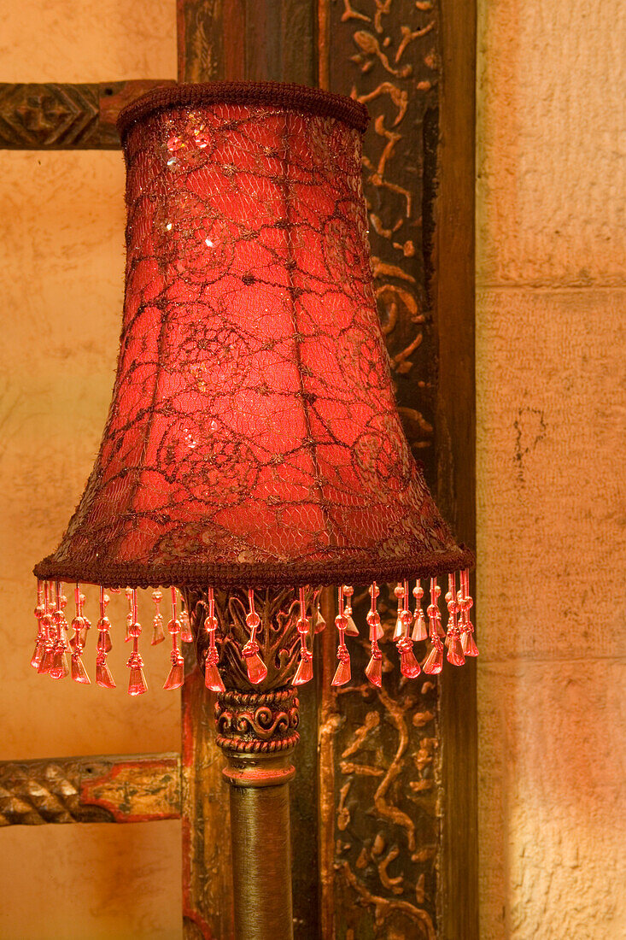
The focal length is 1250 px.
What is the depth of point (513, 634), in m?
0.939
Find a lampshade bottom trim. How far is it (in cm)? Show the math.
Pixel: (252, 664)
Opposite edges: (38, 641), (470, 630)
Size in pixels = √((470 − 38)² + (641 − 630)²) = 432 px
Physical size ≈ 23.1 cm
Depth = focal length × physical size ÷ size in pixels = 1250 × 23.1 ÷ 432 = 66.8 cm
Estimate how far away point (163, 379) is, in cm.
64.9
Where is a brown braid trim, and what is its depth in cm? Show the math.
Pixel: (255, 572)
Opposite edges: (38, 575), (474, 564)
Size in pixels = √((474 − 38)² + (575 − 564)²) = 436 px
Physical size ≈ 21.4 cm
Depth = focal length × physical size ÷ size in pixels = 1250 × 21.4 ÷ 436 = 61.4 cm
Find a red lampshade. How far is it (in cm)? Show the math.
Pixel: (249, 361)
Opposite edges: (238, 86), (260, 586)
Size in pixels = √((260 − 238)² + (586 − 86)²) = 500 px
Physical size ≈ 26.1 cm
Depth = focal length × physical size ÷ size in pixels = 1250 × 26.1 ÷ 500 = 65.2 cm
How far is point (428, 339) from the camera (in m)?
0.907
